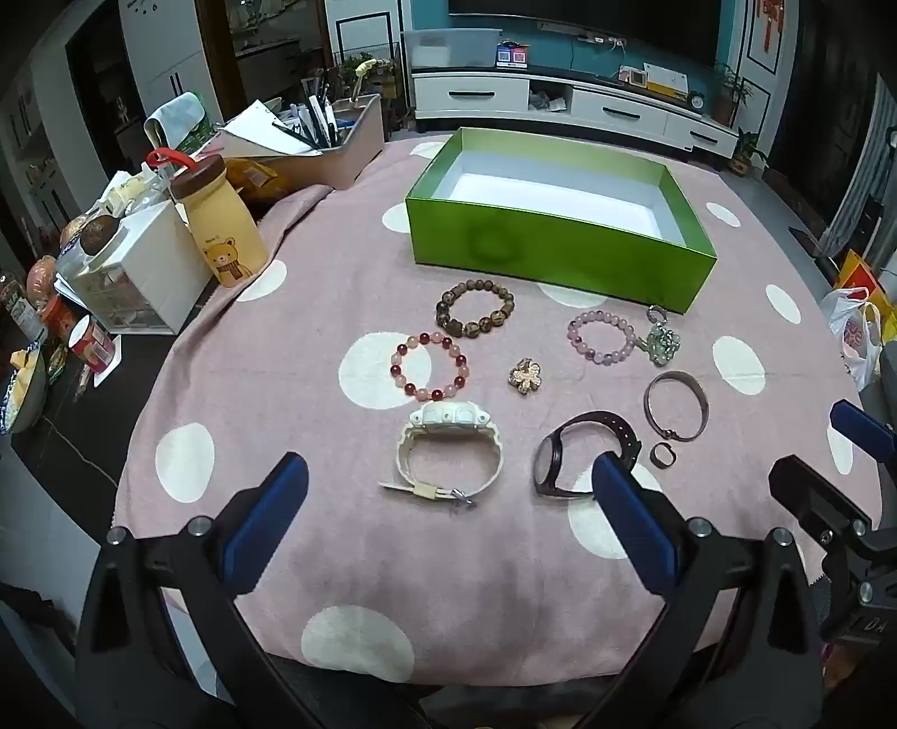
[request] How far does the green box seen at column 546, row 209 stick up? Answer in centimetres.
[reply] In this pose, the height of the green box seen at column 546, row 209 is 7.3 cm.
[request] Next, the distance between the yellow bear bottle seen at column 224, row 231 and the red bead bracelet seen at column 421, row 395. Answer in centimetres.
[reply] The yellow bear bottle seen at column 224, row 231 and the red bead bracelet seen at column 421, row 395 are 25.9 cm apart.
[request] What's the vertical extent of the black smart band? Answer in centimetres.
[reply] The black smart band stands 3.2 cm high.
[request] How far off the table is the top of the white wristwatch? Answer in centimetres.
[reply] The top of the white wristwatch is 3.9 cm above the table.
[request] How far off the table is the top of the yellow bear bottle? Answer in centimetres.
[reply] The top of the yellow bear bottle is 13.2 cm above the table.
